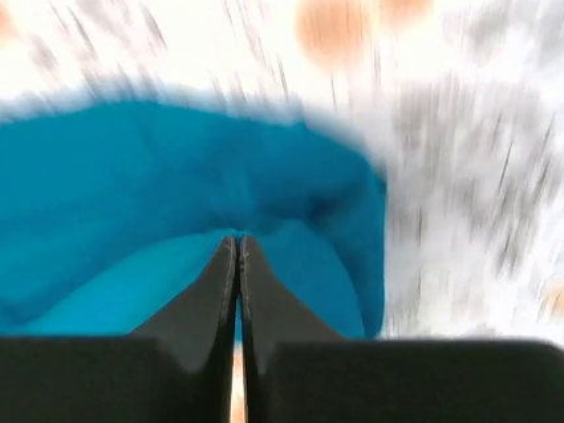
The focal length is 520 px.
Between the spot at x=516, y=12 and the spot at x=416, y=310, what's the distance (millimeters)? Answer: around 157 mm
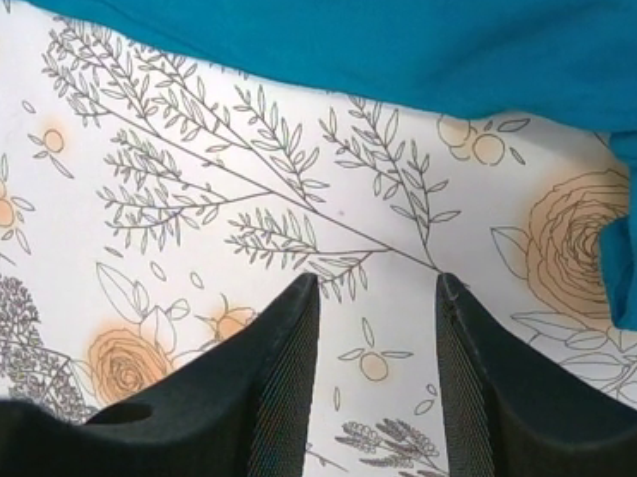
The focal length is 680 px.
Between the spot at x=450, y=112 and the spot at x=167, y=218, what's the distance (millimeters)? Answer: around 103 mm
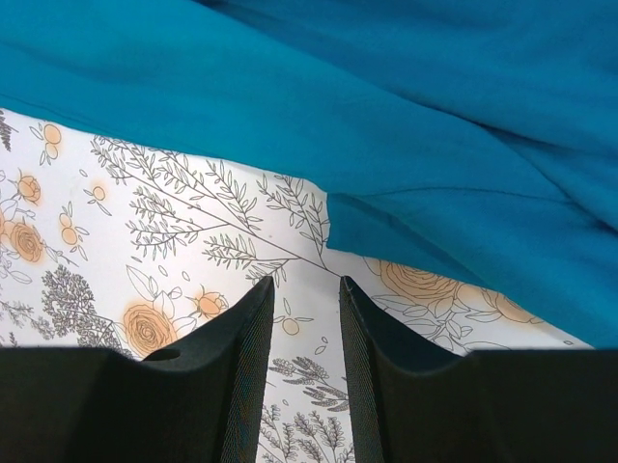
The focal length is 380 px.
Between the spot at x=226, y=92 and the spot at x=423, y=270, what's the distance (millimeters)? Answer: around 110 mm
